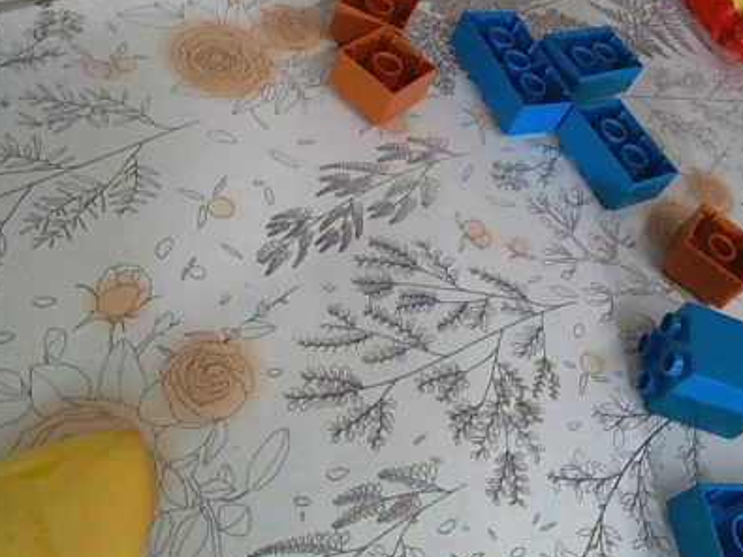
Turning the picture 90 degrees anticlockwise into portrait, which half would hold the blue brick at (617, 157), the top or bottom?
top
Would the floral table cover at (121, 217) sit on the left once the photo is rotated through 180 degrees?
no
